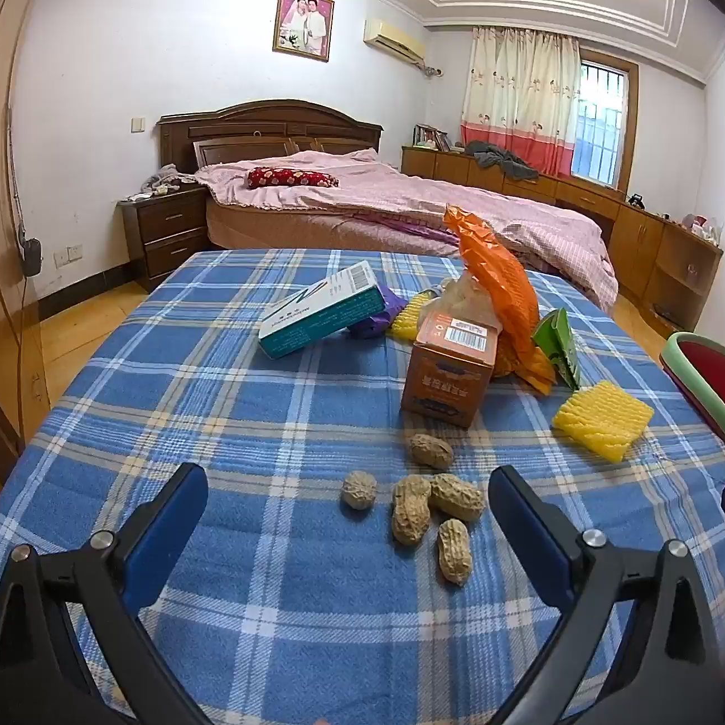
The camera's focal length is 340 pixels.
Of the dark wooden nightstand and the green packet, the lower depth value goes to the green packet.
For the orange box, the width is 0.043 meters.
